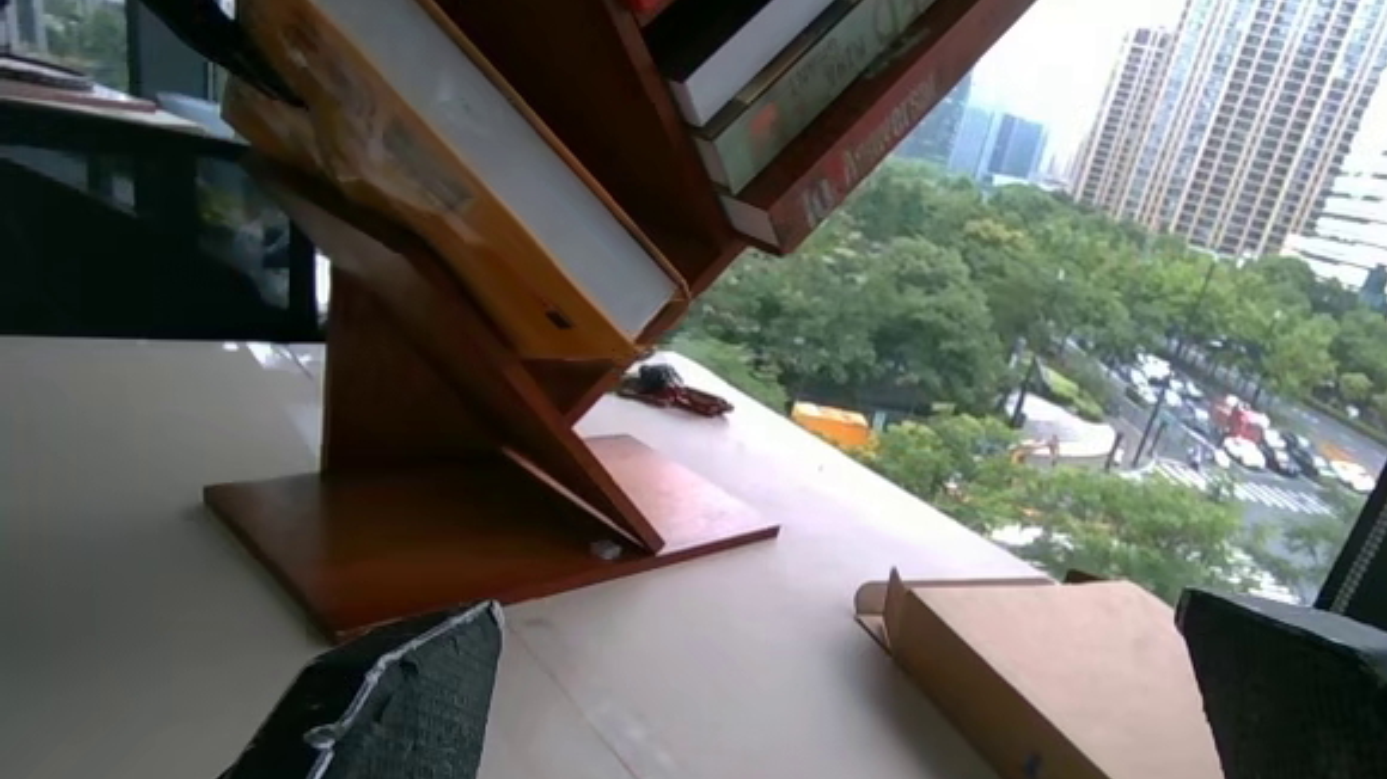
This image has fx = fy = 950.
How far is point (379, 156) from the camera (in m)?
0.340
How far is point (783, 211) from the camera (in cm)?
39.0
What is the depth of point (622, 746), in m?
0.369
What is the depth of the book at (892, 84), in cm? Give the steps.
Actual span ≈ 2.9 cm
Edge pixels: (874, 65), (921, 116)
Apparent span = sqrt((921 - 874)^2 + (116 - 65)^2) = 69 px
Distance = focal length * actual span / apparent span = 950 * 2.9 / 69 = 39.9 cm
